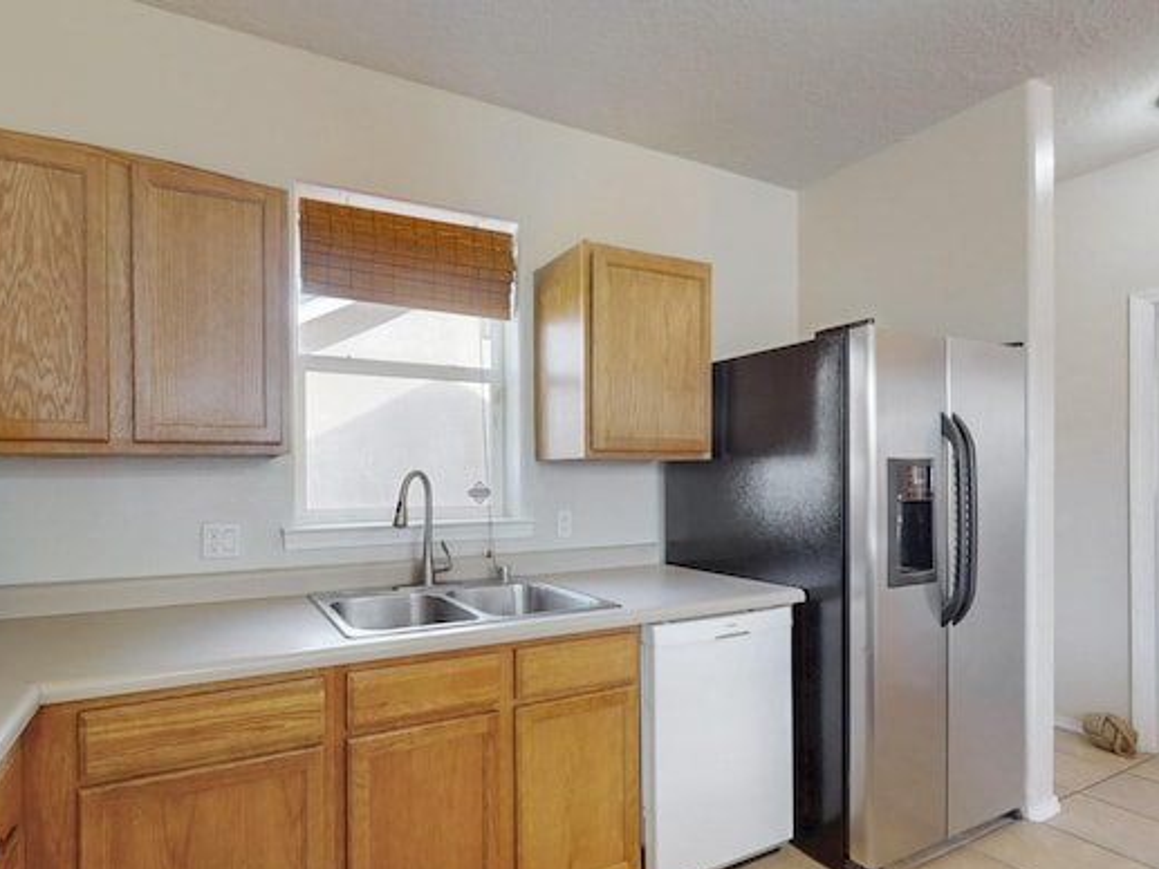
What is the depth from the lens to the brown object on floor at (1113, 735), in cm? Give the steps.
Edges: (1082, 726), (1137, 740)
True size across the line of sight: about 25.4 cm
Apparent size = sqrt((1137 - 1082)^2 + (740 - 726)^2) = 57 px
Focal length: about 660 px
Distance = focal length * true size / apparent size = 660 * 25.4 / 57 = 294.1 cm
